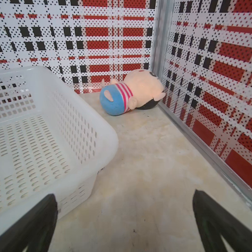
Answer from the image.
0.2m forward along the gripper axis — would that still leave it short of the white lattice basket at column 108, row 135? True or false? False.
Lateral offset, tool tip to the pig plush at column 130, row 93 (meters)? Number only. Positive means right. 0.013
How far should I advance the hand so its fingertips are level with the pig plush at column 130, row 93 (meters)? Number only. 0.286
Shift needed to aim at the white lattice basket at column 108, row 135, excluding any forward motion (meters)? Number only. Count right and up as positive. -0.019, 0.006
